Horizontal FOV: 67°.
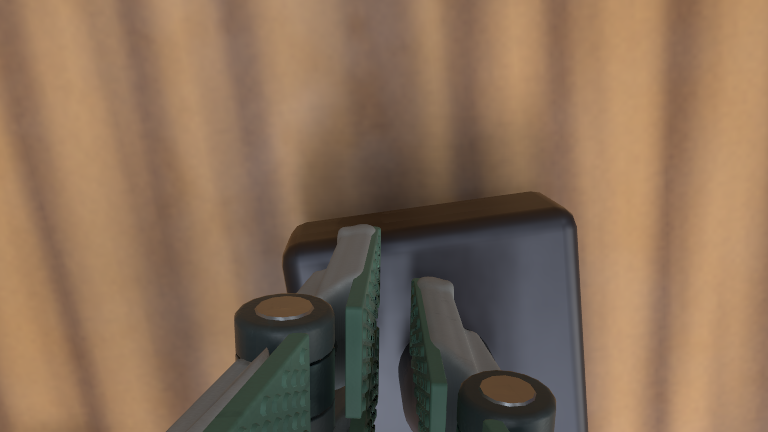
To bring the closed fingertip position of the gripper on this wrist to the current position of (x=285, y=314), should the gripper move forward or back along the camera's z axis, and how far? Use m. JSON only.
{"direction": "back", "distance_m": 0.059}

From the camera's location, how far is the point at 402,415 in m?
0.22

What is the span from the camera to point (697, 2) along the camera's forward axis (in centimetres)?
25.8

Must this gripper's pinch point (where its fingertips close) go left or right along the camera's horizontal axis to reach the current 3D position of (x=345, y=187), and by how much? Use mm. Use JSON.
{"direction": "left", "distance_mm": 21}

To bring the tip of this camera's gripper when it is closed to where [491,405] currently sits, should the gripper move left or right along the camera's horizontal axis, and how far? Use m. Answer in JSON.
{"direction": "right", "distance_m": 0.018}

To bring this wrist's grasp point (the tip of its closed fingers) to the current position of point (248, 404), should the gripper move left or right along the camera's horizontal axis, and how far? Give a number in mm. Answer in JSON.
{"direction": "left", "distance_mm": 23}

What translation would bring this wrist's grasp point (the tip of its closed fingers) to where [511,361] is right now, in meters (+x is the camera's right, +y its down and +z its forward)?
(0.045, 0.017, 0.048)

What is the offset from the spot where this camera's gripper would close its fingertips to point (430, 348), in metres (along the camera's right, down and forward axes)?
(0.008, -0.006, -0.032)

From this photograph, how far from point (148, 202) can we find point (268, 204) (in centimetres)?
5.4

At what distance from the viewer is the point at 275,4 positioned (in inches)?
9.83

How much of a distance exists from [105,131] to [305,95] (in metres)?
0.09

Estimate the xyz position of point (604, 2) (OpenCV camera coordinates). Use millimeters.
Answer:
(97, -94, 256)

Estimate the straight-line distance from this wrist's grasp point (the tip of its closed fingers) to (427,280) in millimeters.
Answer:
23

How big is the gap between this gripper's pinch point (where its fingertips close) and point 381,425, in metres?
0.07

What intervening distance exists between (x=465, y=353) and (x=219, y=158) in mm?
167

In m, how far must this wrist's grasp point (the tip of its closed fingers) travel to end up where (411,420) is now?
0.04

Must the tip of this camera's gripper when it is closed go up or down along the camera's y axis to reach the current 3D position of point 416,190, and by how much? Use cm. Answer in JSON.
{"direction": "up", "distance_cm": 4.9}

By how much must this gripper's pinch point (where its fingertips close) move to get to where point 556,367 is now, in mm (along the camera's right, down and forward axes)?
(62, 20, 49)

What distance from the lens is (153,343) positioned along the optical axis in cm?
28.2

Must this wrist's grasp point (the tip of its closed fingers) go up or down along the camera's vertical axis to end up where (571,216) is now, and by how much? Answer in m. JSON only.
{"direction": "up", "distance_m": 0.037}
